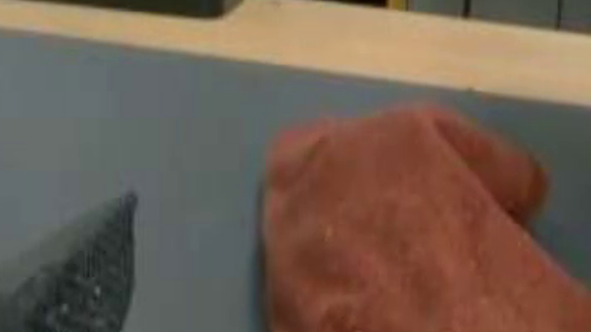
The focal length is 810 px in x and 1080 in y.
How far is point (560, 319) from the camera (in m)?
0.25
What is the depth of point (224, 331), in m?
0.28
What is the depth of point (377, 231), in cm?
24.6
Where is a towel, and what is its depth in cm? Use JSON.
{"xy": [417, 297], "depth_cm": 22.9}
